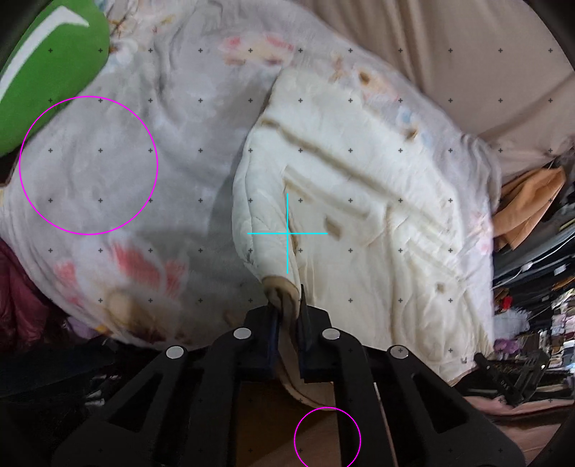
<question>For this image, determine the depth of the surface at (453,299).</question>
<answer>From where the picture was taken, the surface at (453,299) is about 16.4in away.</answer>
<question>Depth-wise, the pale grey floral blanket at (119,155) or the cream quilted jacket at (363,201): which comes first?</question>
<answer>Depth-wise, of the pale grey floral blanket at (119,155) and the cream quilted jacket at (363,201), the nearer is the pale grey floral blanket.</answer>
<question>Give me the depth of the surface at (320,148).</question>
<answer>The surface at (320,148) has a depth from the camera of 13.4in.</answer>
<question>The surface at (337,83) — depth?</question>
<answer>The surface at (337,83) is at a depth of 18.0in.</answer>
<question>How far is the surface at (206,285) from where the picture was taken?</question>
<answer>The surface at (206,285) has a depth from the camera of 9.0in.</answer>
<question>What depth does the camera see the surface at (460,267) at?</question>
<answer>From the viewpoint of this photo, the surface at (460,267) is 18.4in away.</answer>
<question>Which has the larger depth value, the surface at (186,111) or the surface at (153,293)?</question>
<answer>From the camera's viewpoint, the farther of the surface at (186,111) and the surface at (153,293) is the surface at (186,111).</answer>
